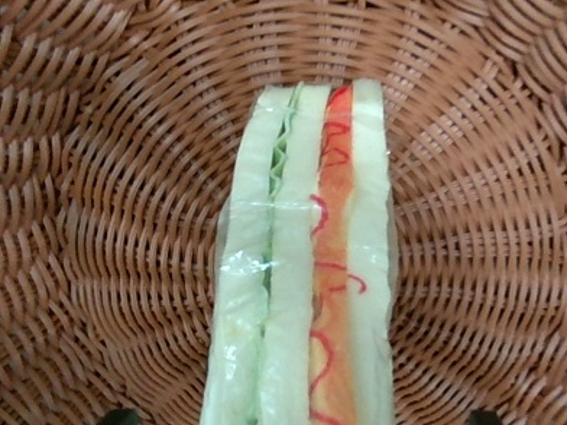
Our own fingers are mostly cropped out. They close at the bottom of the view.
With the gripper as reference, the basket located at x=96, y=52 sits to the left.
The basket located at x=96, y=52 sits 21.4 cm from the camera.
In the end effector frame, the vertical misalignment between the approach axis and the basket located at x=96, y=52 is 11.4 cm up.
